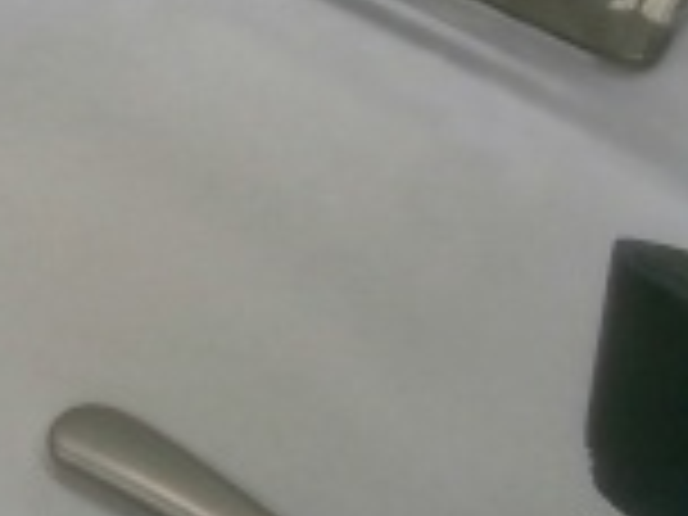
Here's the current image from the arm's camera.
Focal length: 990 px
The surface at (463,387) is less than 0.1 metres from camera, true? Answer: No.
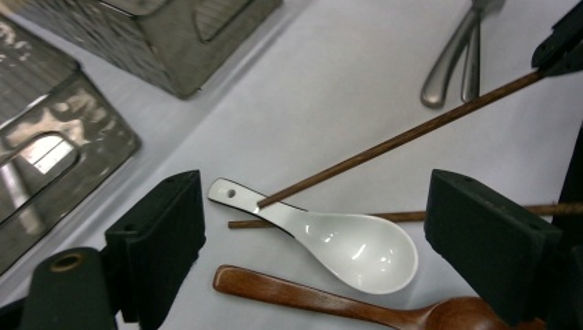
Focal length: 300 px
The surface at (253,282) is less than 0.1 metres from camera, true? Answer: No.
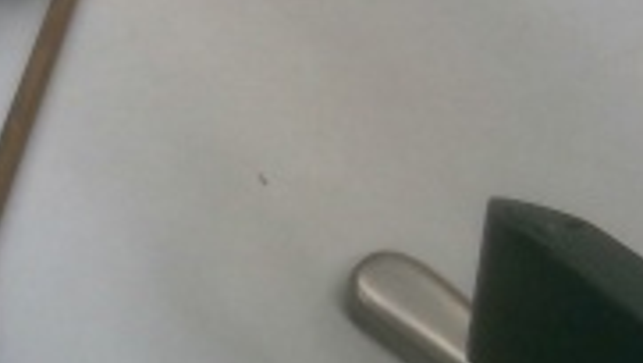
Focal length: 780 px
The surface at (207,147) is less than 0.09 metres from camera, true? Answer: No.
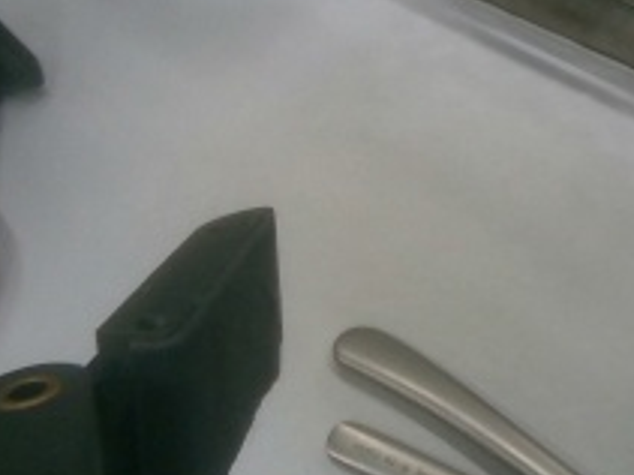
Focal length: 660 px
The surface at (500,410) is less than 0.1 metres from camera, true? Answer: No.
